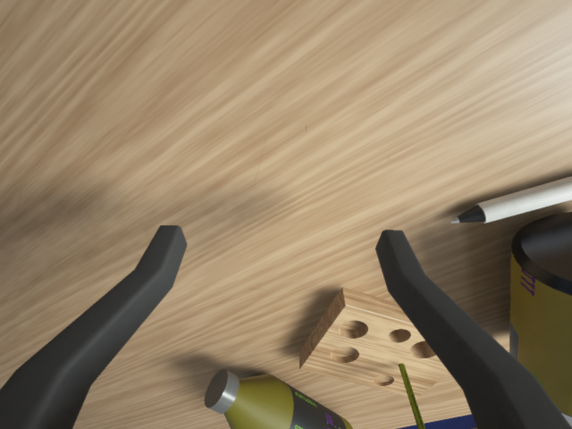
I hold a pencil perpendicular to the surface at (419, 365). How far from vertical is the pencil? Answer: 0 degrees
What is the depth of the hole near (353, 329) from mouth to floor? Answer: 0.8 centimetres
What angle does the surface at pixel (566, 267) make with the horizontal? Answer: 90 degrees
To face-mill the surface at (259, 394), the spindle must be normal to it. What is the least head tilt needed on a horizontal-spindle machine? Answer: 2 degrees
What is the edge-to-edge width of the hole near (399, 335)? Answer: 1.7 centimetres
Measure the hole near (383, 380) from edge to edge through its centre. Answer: 1.8 centimetres
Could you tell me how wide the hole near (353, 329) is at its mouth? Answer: 2.2 centimetres
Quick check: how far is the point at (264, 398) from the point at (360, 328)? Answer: 10.8 centimetres
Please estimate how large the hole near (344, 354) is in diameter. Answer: 2.4 centimetres
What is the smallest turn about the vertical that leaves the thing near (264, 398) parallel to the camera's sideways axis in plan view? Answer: 46 degrees
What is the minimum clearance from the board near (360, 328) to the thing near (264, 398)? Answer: 3.1 centimetres
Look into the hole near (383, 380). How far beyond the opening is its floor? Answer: 0.3 centimetres
